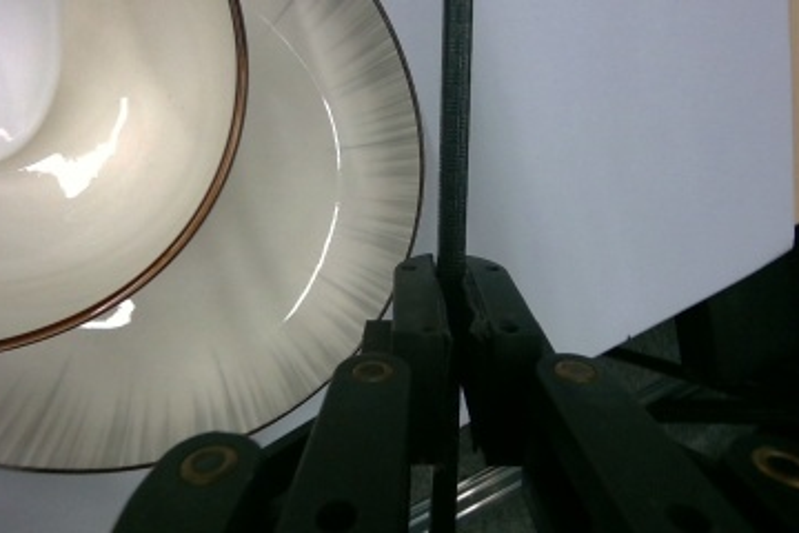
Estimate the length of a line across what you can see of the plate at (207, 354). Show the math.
Actual size ≈ 16.3 cm
Edge pixels: (49, 470), (400, 58)
Size in the image = √((400 − 49)² + (470 − 58)²) = 541 px
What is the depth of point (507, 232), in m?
0.21
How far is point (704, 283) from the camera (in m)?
0.25
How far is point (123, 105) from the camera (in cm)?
13.9
